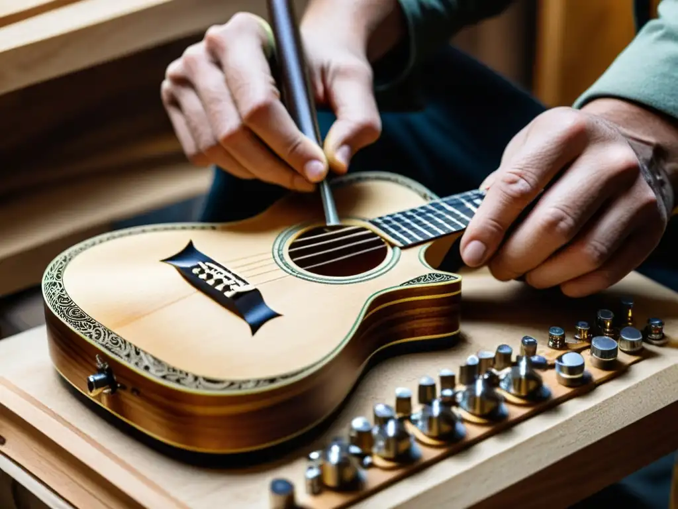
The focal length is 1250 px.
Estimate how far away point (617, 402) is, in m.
0.626
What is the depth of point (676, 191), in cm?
72.2
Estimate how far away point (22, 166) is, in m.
0.931
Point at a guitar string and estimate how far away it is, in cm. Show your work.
Pixel: (336, 238)
Opposite edges: (232, 270), (481, 192)
Apparent size = √((481 − 232)² + (270 − 192)²) = 261 px
True size ≈ 14.2 cm
Distance = focal length × true size ÷ apparent size = 1250 × 14.2 ÷ 261 = 68.0 cm
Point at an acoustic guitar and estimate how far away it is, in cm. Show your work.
Pixel: (255, 311)
Opposite edges: (55, 366), (479, 203)
Apparent size = √((479 − 55)² + (366 − 203)²) = 454 px
True size ≈ 23.2 cm
Distance = focal length × true size ÷ apparent size = 1250 × 23.2 ÷ 454 = 63.9 cm
